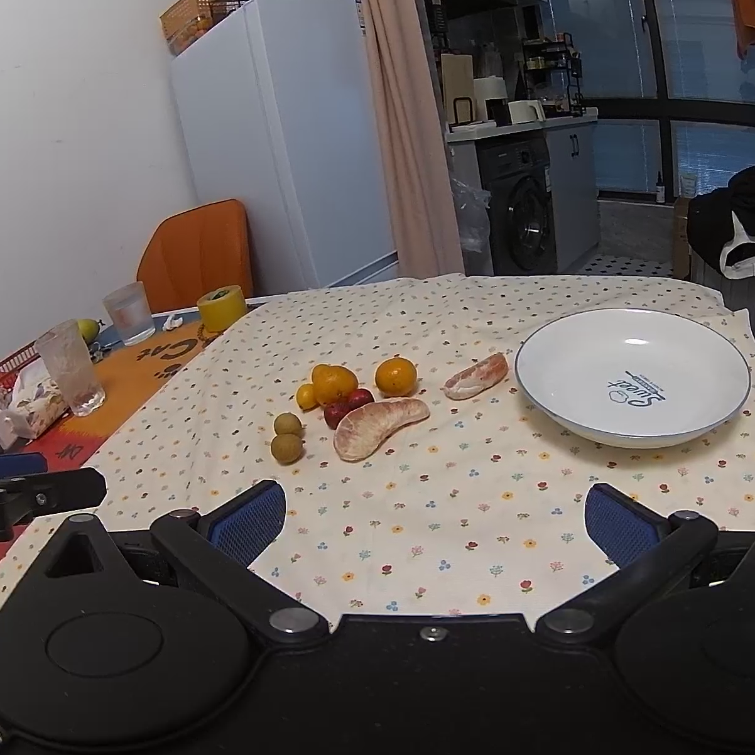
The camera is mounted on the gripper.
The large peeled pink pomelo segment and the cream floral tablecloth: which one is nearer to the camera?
the cream floral tablecloth

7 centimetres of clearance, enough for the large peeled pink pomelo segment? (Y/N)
Y

